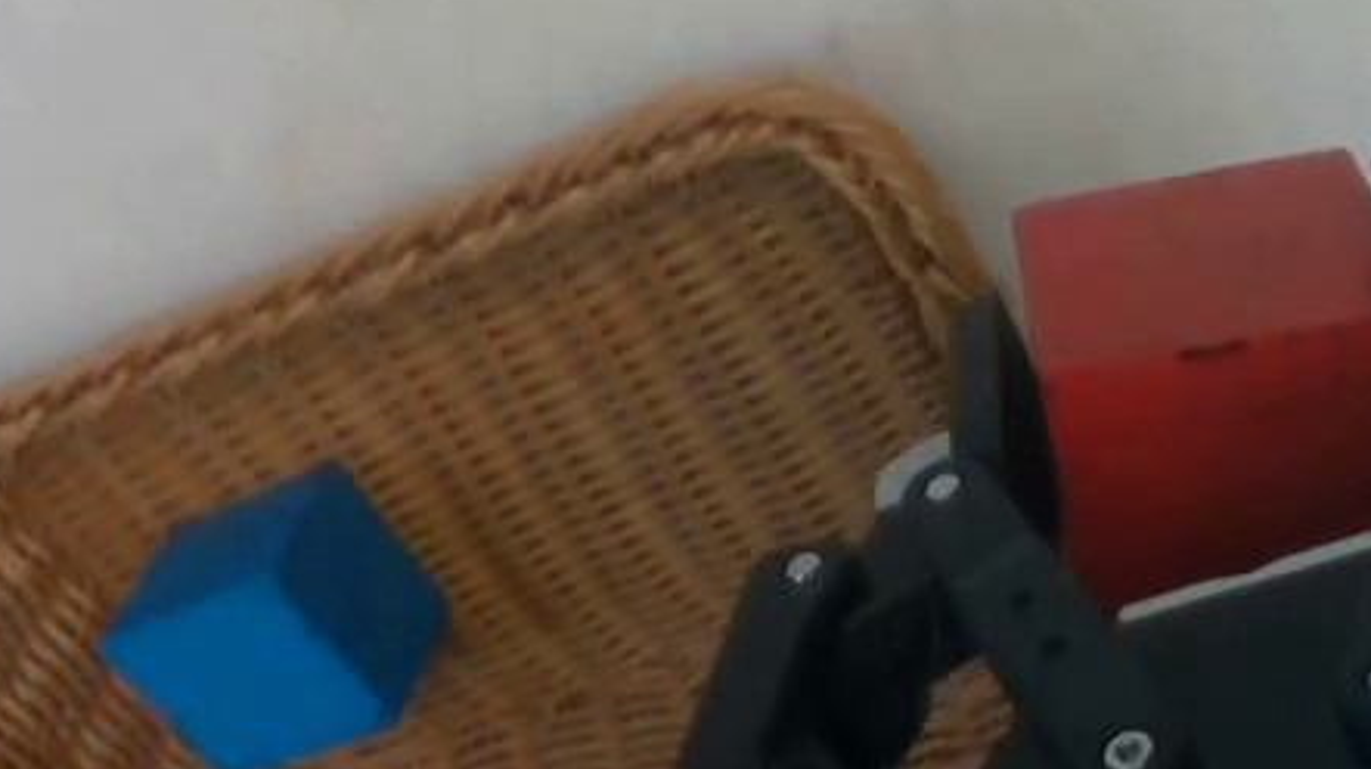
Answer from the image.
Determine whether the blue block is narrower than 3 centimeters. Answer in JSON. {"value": false}
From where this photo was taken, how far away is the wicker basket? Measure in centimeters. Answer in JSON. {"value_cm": 44.9}
